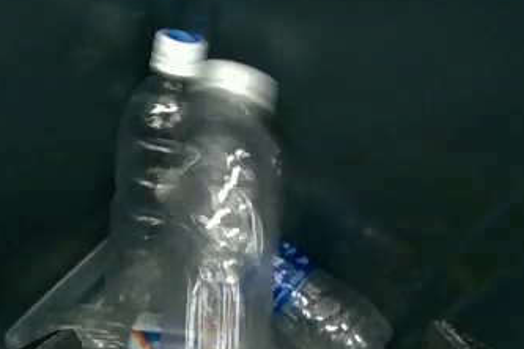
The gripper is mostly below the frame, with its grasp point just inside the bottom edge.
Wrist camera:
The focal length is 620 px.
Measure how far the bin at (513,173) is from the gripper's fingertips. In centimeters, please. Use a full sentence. The bin is located 22.5 cm from the end effector's fingertips.
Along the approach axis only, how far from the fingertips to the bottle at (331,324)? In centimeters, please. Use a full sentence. The remaining forward travel before the fingers are even with the bottle at (331,324) is 18.8 cm.
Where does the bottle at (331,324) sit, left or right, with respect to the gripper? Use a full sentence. Relative to the end effector, the bottle at (331,324) falls on the right.
